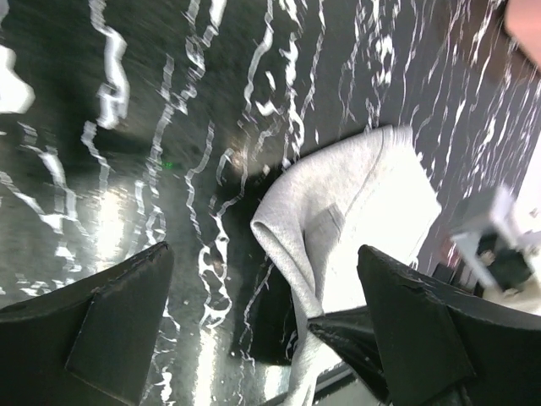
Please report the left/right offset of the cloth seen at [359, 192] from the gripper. right by 0.091 meters
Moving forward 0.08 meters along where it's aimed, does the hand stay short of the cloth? yes
